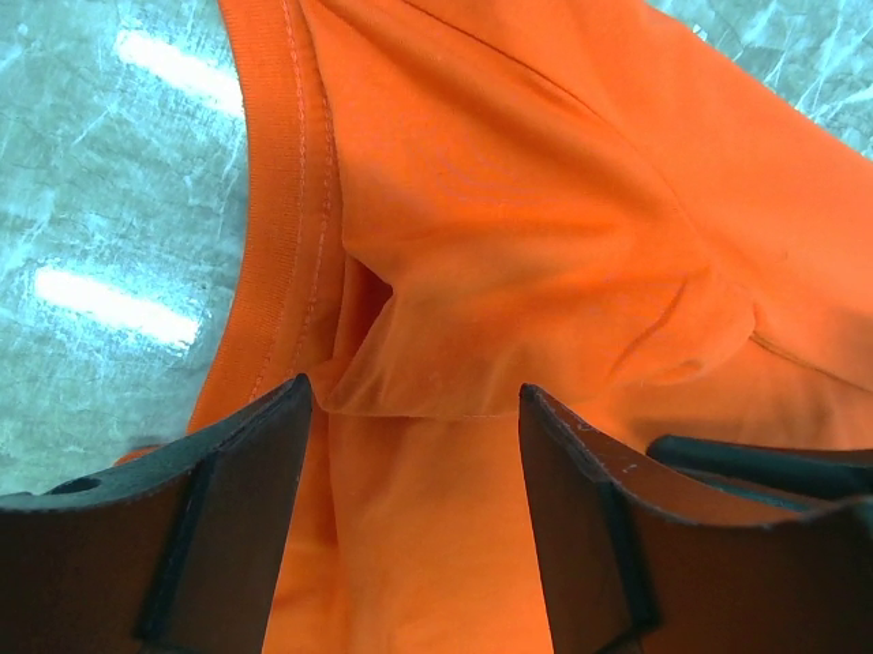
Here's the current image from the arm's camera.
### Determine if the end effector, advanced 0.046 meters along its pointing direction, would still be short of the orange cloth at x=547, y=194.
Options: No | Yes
Yes

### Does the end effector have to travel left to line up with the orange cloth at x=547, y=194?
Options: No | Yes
No

